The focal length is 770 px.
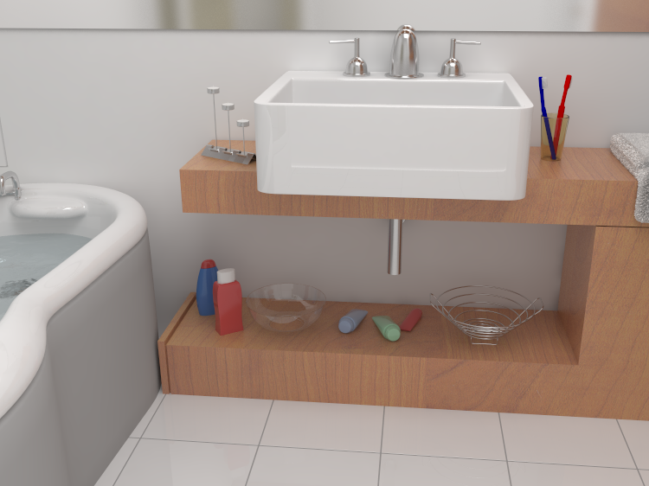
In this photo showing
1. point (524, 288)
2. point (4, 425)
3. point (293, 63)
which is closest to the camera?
point (4, 425)

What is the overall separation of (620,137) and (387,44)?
2.35 ft

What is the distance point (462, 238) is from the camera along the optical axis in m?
2.43

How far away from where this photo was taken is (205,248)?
2.55 metres

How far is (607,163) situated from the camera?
6.94ft

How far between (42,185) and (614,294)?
175 centimetres

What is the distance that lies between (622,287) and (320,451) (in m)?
0.92

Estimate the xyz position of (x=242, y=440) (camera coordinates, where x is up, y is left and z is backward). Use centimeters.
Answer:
(-55, 23, -211)

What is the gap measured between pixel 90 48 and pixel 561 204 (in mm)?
1464

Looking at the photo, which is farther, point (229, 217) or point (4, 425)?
point (229, 217)

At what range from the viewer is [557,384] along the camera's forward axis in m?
2.18

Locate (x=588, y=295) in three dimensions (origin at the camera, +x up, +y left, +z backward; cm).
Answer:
(-14, -72, -207)

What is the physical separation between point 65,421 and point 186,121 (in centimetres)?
103

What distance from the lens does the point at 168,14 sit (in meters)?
2.28

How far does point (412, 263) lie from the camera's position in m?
2.48

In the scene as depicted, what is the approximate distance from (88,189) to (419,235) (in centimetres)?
105

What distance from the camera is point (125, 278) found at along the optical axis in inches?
80.8

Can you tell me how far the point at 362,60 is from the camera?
7.20 ft

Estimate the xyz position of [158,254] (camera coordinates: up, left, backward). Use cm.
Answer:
(-4, 56, -258)

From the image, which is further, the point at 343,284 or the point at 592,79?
the point at 343,284

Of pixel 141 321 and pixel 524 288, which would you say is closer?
pixel 141 321

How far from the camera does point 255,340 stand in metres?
2.30

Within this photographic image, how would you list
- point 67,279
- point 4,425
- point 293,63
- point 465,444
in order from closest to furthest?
point 4,425 → point 67,279 → point 465,444 → point 293,63
